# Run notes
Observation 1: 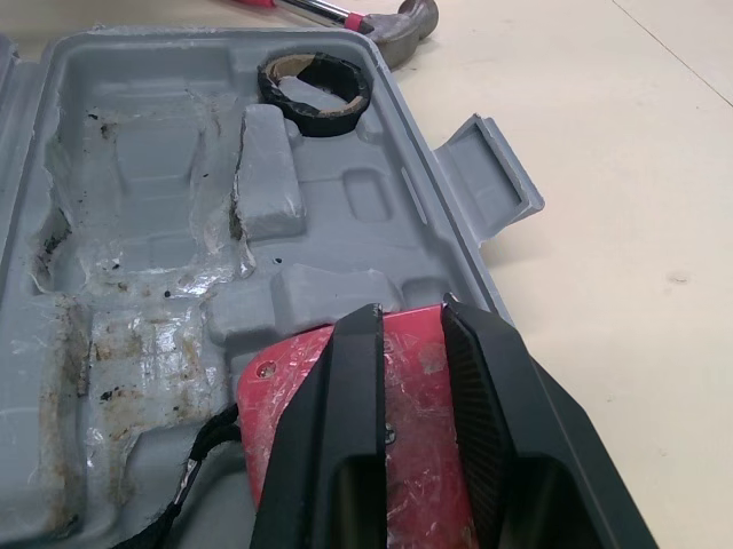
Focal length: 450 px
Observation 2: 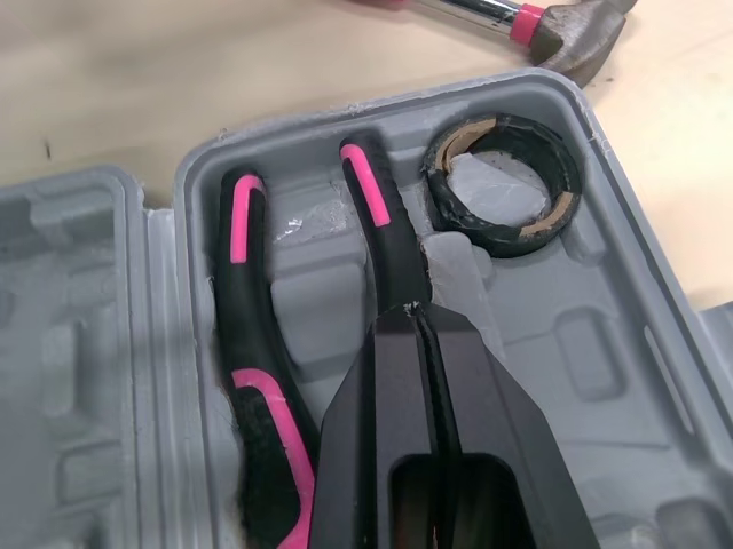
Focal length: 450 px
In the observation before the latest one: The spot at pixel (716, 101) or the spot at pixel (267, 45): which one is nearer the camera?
the spot at pixel (267, 45)
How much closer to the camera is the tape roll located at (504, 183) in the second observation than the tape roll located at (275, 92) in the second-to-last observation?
3 centimetres
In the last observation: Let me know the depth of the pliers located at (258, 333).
11 centimetres
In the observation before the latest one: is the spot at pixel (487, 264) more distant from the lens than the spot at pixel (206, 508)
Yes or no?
yes
